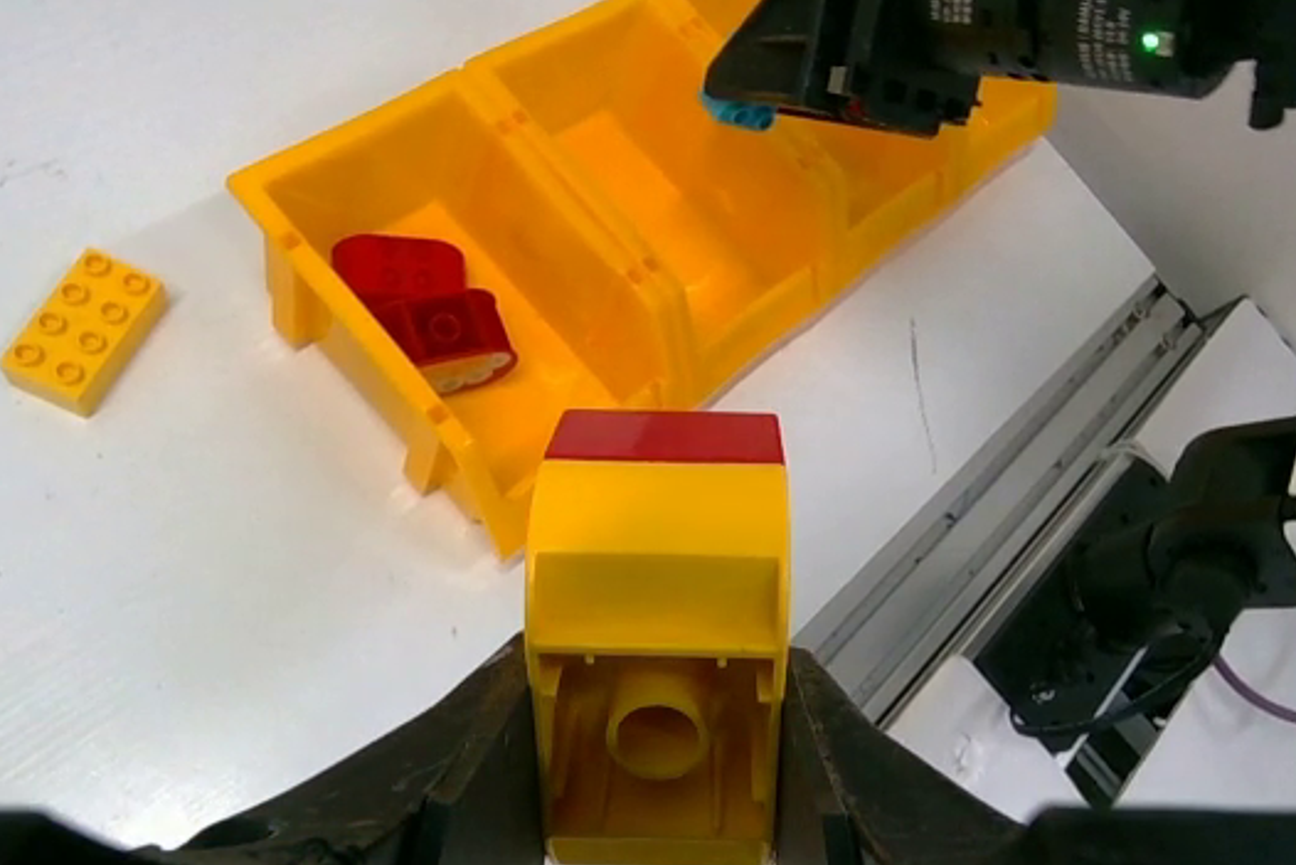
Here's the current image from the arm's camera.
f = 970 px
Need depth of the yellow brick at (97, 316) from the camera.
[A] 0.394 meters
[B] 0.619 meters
[A]

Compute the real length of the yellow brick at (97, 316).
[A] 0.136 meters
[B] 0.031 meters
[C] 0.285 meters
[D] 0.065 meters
[D]

